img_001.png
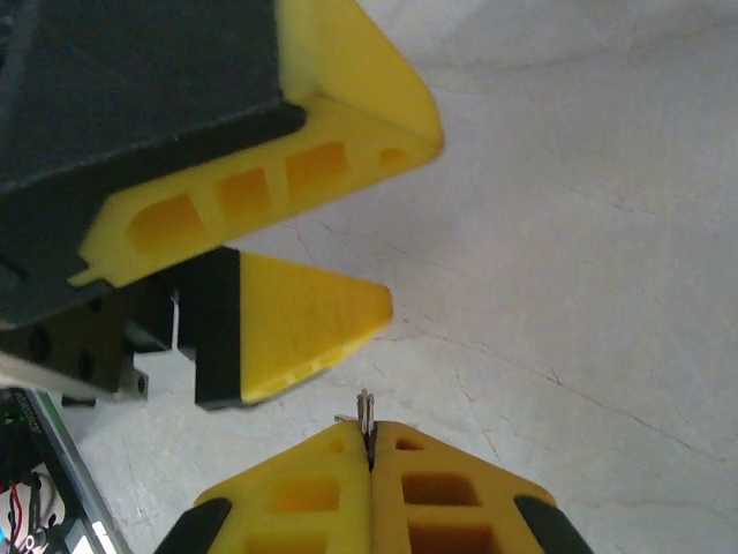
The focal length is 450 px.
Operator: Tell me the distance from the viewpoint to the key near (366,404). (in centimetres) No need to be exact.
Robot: 9
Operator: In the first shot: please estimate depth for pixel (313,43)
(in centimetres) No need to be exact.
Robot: 6
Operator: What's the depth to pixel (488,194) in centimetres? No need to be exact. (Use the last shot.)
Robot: 22
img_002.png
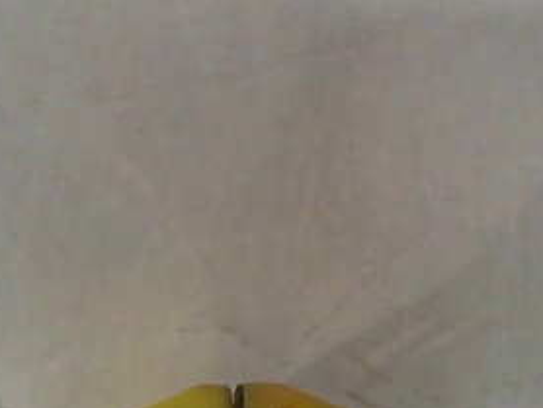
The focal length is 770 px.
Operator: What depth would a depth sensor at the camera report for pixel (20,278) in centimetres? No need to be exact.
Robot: 10
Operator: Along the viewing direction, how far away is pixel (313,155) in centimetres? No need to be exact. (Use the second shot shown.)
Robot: 10
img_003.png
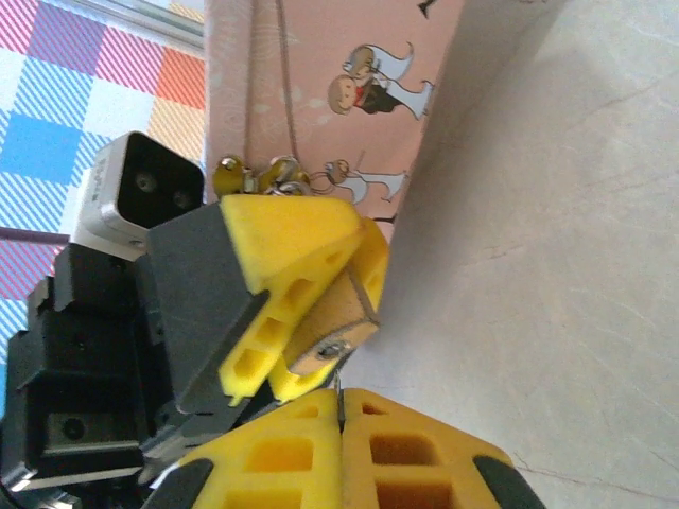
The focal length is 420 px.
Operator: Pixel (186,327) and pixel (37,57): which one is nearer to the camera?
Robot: pixel (186,327)
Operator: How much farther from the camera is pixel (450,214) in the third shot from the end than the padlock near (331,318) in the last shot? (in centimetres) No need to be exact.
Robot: 11
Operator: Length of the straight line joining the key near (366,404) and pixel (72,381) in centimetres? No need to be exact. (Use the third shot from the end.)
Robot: 6
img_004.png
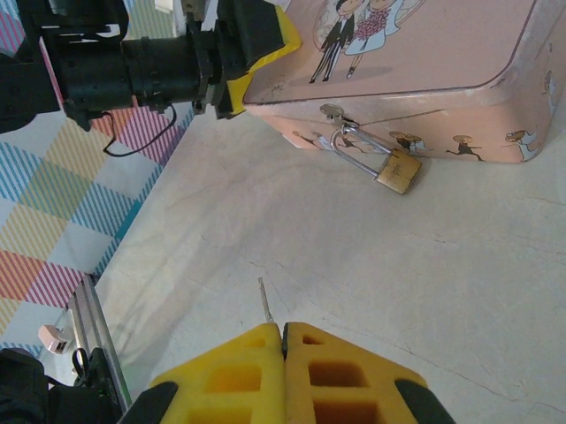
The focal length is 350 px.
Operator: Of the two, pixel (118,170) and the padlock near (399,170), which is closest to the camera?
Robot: padlock near (399,170)
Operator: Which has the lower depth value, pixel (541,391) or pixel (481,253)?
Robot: pixel (541,391)
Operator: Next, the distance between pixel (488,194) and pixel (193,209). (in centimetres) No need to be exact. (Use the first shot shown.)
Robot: 18
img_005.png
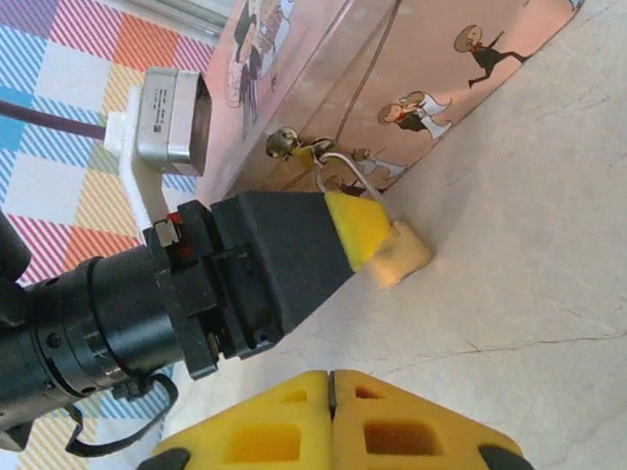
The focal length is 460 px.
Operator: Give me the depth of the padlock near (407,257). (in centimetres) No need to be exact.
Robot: 23
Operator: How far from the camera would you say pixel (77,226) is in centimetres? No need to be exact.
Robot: 67
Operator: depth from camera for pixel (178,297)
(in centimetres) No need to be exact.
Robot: 17
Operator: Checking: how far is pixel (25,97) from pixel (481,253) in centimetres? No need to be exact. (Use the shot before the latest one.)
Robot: 34
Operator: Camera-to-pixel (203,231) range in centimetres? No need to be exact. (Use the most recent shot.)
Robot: 19
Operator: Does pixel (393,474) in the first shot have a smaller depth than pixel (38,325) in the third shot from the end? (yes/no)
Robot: Yes.
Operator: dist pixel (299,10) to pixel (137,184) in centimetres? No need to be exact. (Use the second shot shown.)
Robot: 3
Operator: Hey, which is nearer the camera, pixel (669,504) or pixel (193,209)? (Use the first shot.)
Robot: pixel (193,209)
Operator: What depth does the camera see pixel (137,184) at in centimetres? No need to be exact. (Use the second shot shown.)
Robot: 10
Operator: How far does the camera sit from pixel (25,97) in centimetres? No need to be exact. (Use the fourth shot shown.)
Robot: 25
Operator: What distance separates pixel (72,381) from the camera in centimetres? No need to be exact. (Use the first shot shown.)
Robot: 9
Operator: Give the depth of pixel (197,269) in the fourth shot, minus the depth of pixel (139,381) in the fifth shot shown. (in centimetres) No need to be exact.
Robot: 23
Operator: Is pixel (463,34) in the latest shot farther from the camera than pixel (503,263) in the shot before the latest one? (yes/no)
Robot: No.
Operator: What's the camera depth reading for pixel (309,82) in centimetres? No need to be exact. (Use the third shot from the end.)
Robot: 15
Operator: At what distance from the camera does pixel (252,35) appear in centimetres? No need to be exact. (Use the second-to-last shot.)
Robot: 27
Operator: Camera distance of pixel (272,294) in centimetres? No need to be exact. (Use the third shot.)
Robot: 11
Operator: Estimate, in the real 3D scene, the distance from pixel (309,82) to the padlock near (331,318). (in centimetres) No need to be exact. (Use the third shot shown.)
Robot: 9
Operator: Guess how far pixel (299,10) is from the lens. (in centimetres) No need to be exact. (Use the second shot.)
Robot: 10
